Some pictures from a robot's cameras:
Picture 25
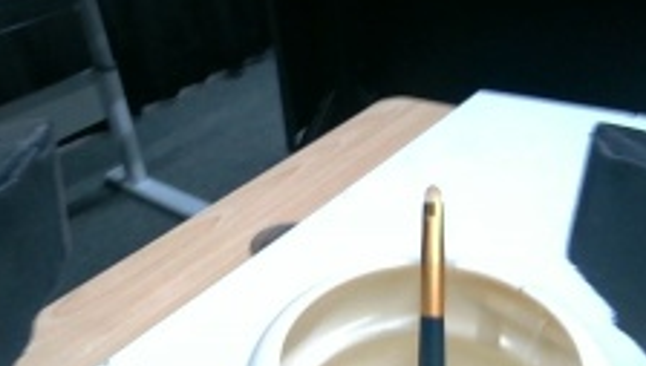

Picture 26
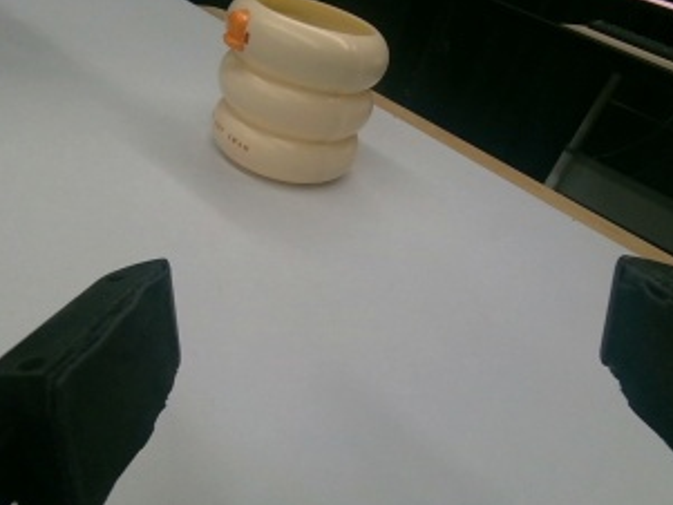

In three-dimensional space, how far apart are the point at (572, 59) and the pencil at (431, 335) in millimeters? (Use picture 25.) 850
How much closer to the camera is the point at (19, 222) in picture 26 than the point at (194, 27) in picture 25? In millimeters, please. 2223
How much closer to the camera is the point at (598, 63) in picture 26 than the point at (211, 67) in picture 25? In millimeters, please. 1566
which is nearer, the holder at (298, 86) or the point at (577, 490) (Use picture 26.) point at (577, 490)
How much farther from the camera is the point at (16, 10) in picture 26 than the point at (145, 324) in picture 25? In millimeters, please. 60
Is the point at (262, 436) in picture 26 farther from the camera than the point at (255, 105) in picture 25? no
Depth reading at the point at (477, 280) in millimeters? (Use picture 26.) 295
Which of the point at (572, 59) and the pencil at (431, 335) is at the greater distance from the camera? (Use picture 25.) point at (572, 59)
